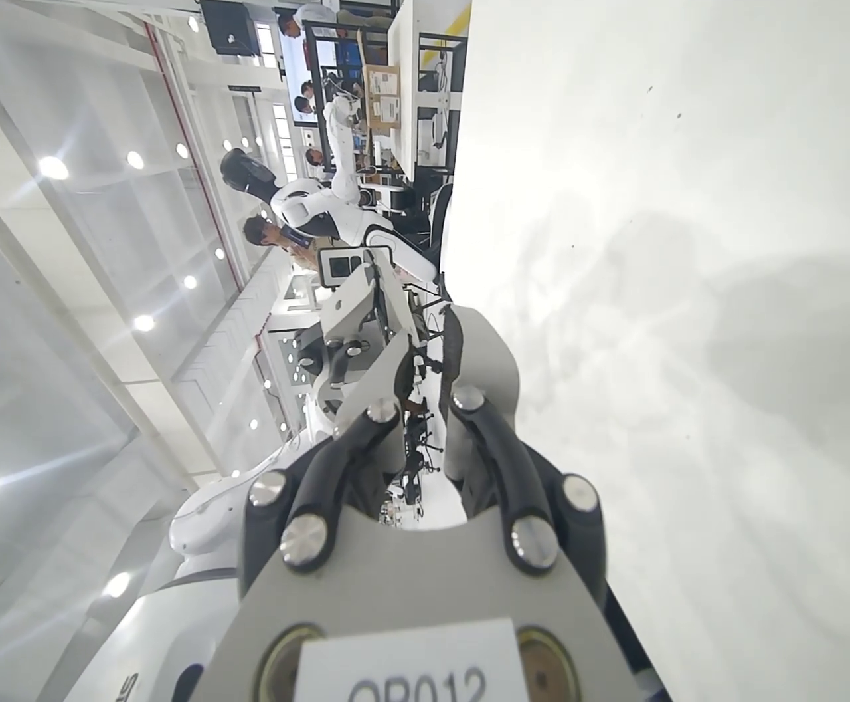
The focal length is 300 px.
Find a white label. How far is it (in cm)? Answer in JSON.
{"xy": [405, 665], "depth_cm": 4.2}
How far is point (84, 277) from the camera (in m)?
3.197
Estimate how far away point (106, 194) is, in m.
3.376
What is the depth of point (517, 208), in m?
0.301
